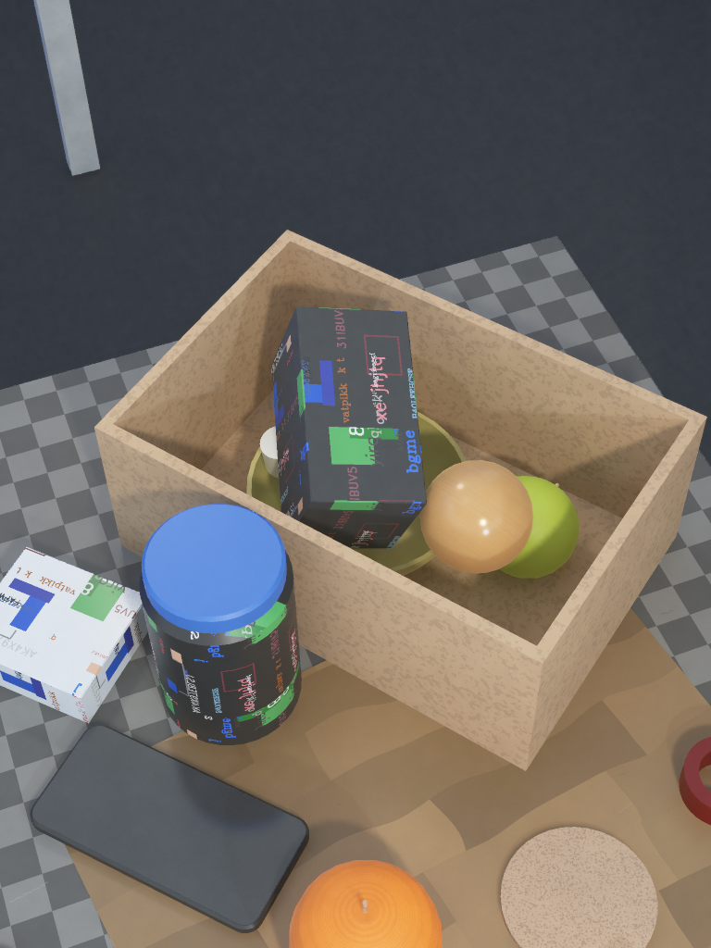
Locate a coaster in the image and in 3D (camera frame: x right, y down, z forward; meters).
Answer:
(578,892), at (0.122, 0.230, 0.846)

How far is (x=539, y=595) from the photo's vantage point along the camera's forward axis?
968mm

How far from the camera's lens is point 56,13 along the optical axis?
197.5 cm

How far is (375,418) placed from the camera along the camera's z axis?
902mm

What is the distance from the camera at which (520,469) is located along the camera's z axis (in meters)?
1.03

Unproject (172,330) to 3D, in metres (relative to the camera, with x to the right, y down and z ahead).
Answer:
(-0.237, -0.187, 1.995)

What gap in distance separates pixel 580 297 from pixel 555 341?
0.05 meters

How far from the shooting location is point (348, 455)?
0.89 meters

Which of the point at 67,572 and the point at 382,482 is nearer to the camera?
the point at 382,482

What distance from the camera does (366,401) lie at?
90.5 cm

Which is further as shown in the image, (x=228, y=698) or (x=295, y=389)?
(x=295, y=389)

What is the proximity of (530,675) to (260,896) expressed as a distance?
192 millimetres

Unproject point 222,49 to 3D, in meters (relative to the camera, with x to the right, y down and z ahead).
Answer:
(-0.204, -0.651, 2.360)

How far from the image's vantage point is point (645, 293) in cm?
202.4

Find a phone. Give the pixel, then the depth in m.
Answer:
(171, 828), 0.868 m

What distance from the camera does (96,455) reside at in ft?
3.44

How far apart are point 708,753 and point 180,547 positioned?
0.32 m

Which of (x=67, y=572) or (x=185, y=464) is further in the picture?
(x=67, y=572)

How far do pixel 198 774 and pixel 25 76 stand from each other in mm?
1682
